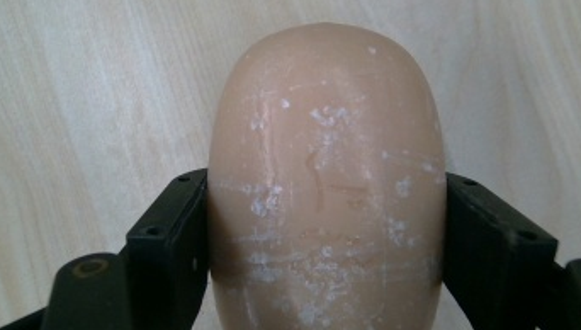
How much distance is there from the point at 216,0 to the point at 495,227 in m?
0.12

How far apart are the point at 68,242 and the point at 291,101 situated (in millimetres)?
108

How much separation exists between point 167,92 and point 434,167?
97mm

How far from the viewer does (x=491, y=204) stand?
73 mm

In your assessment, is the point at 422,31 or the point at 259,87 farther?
the point at 422,31

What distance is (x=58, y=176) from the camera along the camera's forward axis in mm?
131

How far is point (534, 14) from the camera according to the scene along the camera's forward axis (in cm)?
13.2

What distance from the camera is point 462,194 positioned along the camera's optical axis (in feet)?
0.26

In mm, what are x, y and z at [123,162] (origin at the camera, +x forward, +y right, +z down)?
(131, -60, -1)

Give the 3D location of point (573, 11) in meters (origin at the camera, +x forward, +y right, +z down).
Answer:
(0.132, 0.101, -0.055)

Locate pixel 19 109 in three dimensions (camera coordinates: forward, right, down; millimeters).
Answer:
(132, -98, -20)

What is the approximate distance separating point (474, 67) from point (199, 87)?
98 millimetres

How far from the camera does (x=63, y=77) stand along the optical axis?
0.433ft

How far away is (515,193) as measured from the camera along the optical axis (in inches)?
5.12

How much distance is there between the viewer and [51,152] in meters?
0.13

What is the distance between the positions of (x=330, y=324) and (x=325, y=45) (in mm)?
54

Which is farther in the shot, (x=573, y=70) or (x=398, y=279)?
(x=573, y=70)

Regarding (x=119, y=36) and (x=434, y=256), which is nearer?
(x=434, y=256)

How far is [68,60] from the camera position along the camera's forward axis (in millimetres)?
132

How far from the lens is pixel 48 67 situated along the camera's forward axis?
13.2 cm

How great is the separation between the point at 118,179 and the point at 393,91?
0.339 ft
